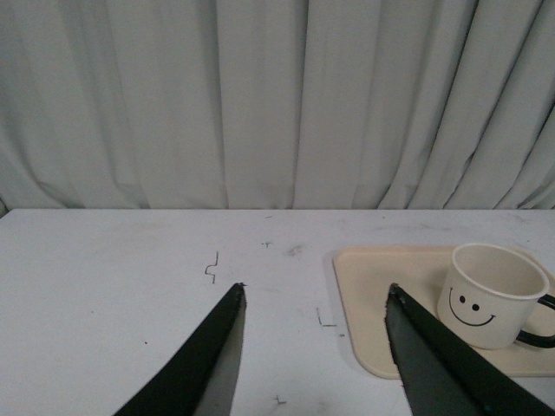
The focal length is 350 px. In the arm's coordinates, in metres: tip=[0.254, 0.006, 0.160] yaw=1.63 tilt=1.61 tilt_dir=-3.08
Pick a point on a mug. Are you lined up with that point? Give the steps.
Mug: pixel (504, 303)
Where the gripper would land if it went straight down: below the image
Offset right in the image ≈ 0.220 m
Offset up in the image ≈ 0.175 m
Image right, in the arm's axes = (cos(yaw), sin(yaw)) = (cos(1.63), sin(1.63)) = (-0.059, 0.998)
Image up, in the arm's axes = (-sin(yaw), cos(yaw)) = (-0.998, -0.059)
Move = offset right × image right + offset up × image up = 0.220 × (-0.059, 0.998) + 0.175 × (-0.998, -0.059) = (-0.188, 0.209) m
Target = tip + move = (0.254, 0.006) + (-0.188, 0.209) = (0.066, 0.215) m
Distance to move = √((-0.188)² + 0.209²) = 0.281 m
Lined up (within 0.02 m)? 0.281 ≥ 0.02, so no
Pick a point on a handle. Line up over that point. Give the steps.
Handle: pixel (540, 341)
Where the gripper would land if it went straight down: below the image
Offset right in the image ≈ 0.281 m
Offset up in the image ≈ 0.180 m
Image right, in the arm's axes = (cos(yaw), sin(yaw)) = (cos(1.63), sin(1.63)) = (-0.059, 0.998)
Image up, in the arm's axes = (-sin(yaw), cos(yaw)) = (-0.998, -0.059)
Move = offset right × image right + offset up × image up = 0.281 × (-0.059, 0.998) + 0.180 × (-0.998, -0.059) = (-0.196, 0.270) m
Target = tip + move = (0.254, 0.006) + (-0.196, 0.270) = (0.058, 0.276) m
Distance to move = √((-0.196)² + 0.270²) = 0.334 m
Already lined up (within 0.02 m)? 0.334 ≥ 0.02, so no
